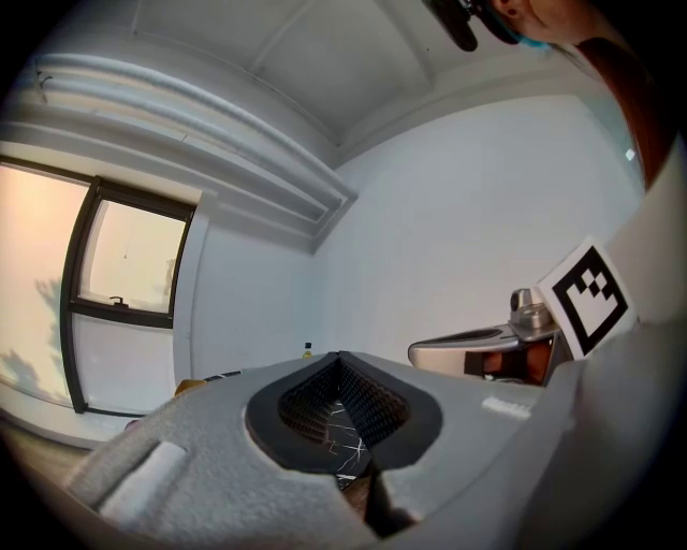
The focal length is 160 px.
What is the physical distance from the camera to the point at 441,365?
0.113 metres

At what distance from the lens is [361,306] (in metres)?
1.110

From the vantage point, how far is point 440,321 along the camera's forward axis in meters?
0.756

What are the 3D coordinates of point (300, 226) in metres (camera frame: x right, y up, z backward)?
(-0.394, 0.452, -1.505)

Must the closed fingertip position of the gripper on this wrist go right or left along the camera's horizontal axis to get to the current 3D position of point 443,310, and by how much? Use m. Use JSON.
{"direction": "right", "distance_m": 0.533}

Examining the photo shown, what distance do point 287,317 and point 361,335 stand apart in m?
0.656

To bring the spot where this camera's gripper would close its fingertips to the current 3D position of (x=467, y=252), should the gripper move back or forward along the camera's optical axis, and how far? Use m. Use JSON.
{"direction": "forward", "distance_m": 0.610}

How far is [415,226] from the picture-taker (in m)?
0.944

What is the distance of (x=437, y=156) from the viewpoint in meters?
0.889

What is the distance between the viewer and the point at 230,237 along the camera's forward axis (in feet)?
3.406

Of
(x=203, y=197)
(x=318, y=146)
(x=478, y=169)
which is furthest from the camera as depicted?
(x=318, y=146)

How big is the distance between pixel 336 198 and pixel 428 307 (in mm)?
1170

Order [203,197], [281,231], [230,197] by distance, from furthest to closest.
[281,231] > [230,197] > [203,197]

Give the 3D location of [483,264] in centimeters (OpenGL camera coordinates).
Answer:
(71.5, 4.0, -65.7)

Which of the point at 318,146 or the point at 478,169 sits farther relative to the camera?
the point at 318,146

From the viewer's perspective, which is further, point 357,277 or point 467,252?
point 357,277

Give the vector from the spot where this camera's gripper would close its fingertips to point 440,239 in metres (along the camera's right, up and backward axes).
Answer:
(0.562, 0.247, -0.719)

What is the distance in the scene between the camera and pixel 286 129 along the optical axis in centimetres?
131.2

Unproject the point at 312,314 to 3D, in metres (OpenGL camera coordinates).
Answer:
(-0.255, -0.378, -1.437)

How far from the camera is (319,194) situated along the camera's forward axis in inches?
51.28

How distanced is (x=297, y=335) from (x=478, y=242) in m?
1.492

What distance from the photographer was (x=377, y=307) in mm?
1028

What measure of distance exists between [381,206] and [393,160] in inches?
17.52

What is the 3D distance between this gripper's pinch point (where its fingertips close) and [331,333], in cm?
122.2

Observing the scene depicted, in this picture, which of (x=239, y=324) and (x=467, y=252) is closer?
(x=467, y=252)

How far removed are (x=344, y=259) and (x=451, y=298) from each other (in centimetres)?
82.2

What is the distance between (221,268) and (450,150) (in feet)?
5.843
